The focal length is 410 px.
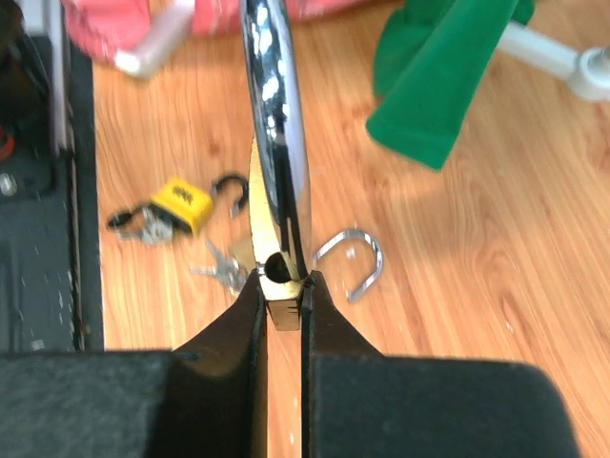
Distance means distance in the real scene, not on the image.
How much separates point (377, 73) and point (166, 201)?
26.7cm

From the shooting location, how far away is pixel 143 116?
42.4 centimetres

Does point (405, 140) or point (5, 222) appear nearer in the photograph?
point (405, 140)

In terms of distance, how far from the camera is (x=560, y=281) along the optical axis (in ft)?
1.293

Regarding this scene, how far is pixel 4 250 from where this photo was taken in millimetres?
358

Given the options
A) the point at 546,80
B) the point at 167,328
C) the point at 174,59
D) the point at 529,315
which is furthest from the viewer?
the point at 546,80

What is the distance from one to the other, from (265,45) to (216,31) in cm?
44.0

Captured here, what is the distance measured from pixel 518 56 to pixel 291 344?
1.796 feet

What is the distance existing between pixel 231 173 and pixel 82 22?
8.47 inches

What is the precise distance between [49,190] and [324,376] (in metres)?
0.424

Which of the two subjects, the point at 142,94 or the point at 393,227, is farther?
the point at 142,94

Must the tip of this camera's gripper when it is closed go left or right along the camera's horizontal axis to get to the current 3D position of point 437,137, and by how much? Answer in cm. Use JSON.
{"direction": "right", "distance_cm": 8.9}

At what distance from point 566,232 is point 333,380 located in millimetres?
466

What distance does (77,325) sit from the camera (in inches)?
13.58

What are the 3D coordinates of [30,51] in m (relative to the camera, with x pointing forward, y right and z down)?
(0.425, -0.287, -0.186)

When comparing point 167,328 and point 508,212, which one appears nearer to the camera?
point 167,328

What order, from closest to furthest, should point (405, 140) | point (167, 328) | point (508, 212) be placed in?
1. point (405, 140)
2. point (167, 328)
3. point (508, 212)

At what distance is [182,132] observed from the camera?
422 mm

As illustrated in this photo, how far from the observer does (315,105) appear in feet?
1.469

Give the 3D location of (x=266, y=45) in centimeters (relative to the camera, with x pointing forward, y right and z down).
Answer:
(6.9, -0.7, -3.1)

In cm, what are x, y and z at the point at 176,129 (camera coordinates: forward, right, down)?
(42.2, -13.2, -10.3)

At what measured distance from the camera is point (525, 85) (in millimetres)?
485

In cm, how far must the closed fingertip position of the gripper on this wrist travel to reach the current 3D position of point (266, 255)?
5.1

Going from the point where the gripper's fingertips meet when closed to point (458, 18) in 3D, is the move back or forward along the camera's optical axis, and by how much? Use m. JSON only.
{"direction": "forward", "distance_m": 0.058}

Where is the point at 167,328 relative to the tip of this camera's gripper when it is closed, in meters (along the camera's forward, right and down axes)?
(0.198, -0.112, 0.066)

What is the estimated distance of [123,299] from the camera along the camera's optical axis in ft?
1.160

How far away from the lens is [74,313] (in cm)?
34.8
